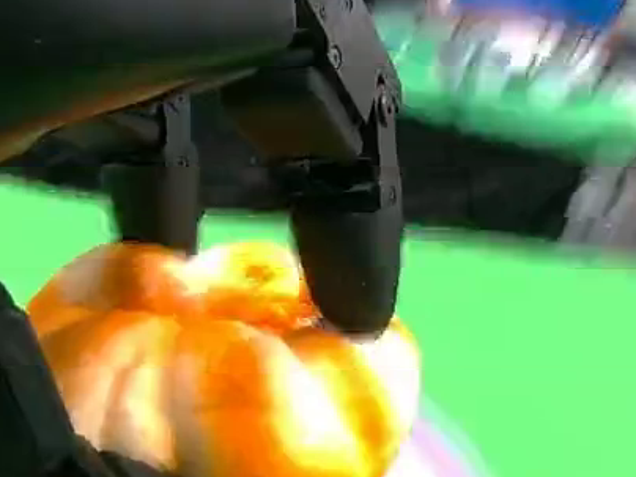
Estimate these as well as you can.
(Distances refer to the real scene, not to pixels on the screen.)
point <32, 207> / point <476, 274> distance - 13.0 in
closer to camera (point <554, 399> vs point <476, 274>) - point <554, 399>
point <507, 207> depth (from camera) - 35.8 in
point <595, 463> camera depth - 11.7 in
which farther point <474, 43> vs point <32, 207> - point <474, 43>
range to point <484, 314> - 16.4 in
point <595, 463> → point <507, 207> length - 25.5 in
